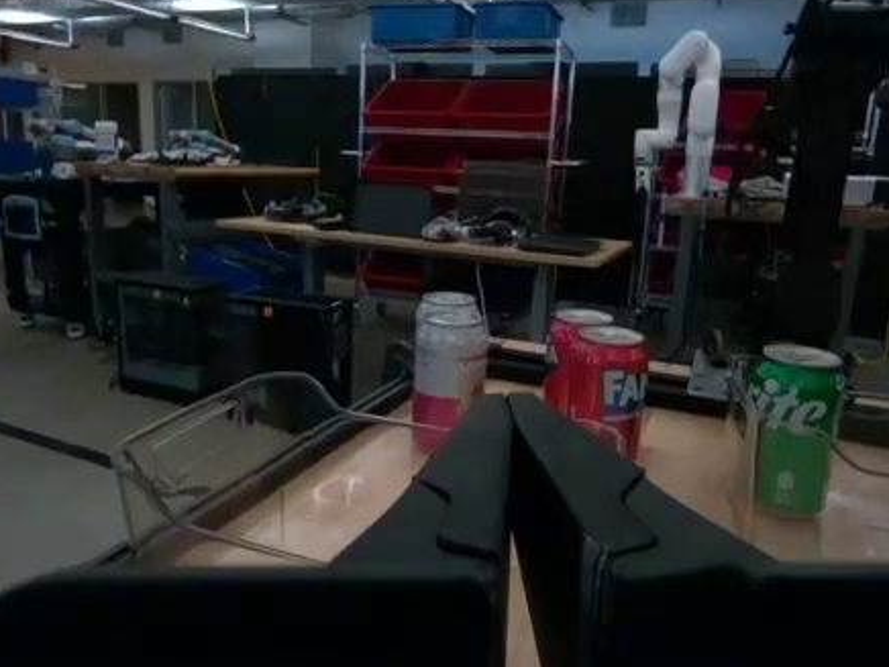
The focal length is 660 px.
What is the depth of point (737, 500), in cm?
53.5
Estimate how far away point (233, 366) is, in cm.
286.7
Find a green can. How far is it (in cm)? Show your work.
Location: (796, 378)
Edge pixels: (774, 510), (802, 347)
Size in pixels = √((802 − 774)² + (510 − 347)²) = 165 px
Real size ≈ 12.8 cm
Distance = focal length × real size / size in pixels = 660 × 12.8 / 165 = 51.2 cm
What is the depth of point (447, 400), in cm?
57.1
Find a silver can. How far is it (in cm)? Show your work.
Location: (451, 333)
Edge pixels: (414, 379), (483, 383)
Size in pixels = √((483 − 414)² + (383 − 379)²) = 69 px
Real size ≈ 6.1 cm
Distance = focal length × real size / size in pixels = 660 × 6.1 / 69 = 58.3 cm
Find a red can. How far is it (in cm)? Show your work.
Location: (610, 355)
Edge pixels: (569, 387), (642, 395)
Size in pixels = √((642 − 569)² + (395 − 387)²) = 73 px
Real size ≈ 5.9 cm
Distance = focal length × real size / size in pixels = 660 × 5.9 / 73 = 53.3 cm
